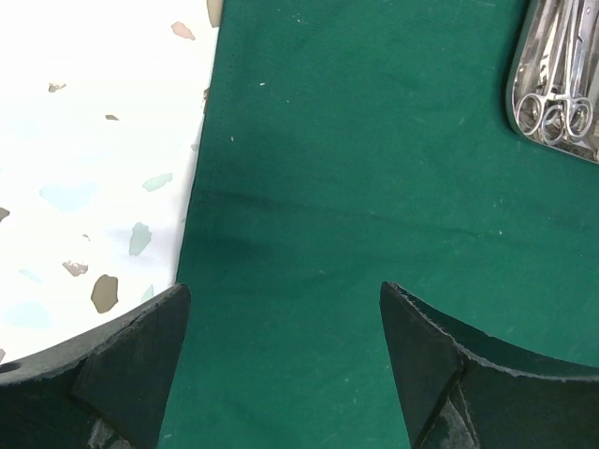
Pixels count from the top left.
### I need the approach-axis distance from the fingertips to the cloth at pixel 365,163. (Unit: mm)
92 millimetres

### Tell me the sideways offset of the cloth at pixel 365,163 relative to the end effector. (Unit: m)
Right 0.044 metres

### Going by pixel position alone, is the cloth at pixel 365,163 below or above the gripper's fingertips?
Above

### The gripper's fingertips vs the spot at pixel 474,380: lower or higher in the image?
Higher

